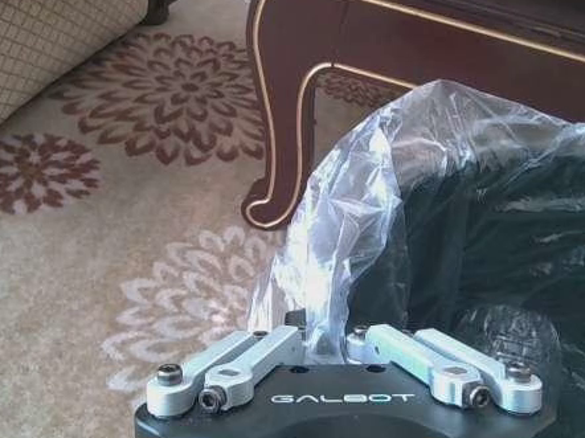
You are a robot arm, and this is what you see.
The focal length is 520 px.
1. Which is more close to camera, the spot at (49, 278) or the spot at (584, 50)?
The spot at (584, 50)
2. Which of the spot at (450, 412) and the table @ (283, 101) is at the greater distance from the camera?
The table @ (283, 101)
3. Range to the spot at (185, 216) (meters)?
Around 0.862 m
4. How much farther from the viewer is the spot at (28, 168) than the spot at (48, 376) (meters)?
Around 0.261 m
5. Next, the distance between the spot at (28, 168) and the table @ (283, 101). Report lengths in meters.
Around 0.468 m
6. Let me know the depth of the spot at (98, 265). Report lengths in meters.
Around 0.753 m
